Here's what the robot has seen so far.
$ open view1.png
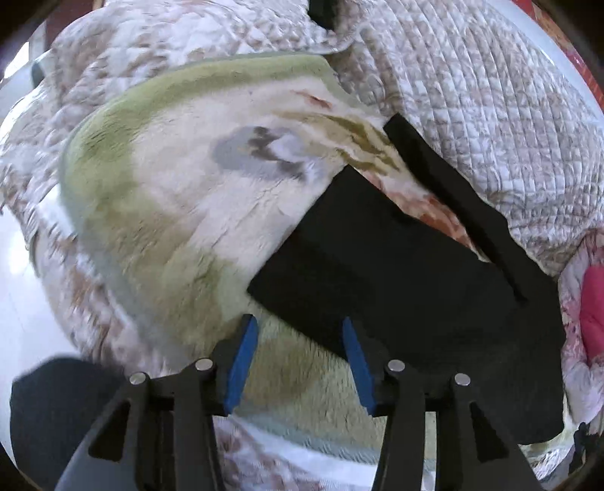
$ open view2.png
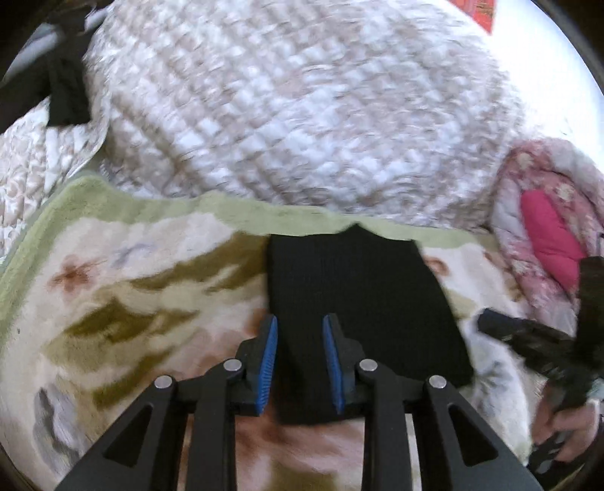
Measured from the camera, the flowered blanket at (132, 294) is 16.4 cm away.
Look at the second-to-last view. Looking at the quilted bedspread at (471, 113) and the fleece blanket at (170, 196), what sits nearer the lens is the fleece blanket.
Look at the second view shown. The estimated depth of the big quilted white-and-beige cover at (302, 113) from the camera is 29.5 cm.
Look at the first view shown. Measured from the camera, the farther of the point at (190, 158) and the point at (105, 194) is the point at (190, 158).
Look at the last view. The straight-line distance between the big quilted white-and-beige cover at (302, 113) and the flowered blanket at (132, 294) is 31.9 cm.
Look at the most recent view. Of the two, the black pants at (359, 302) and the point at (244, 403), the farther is the black pants at (359, 302).
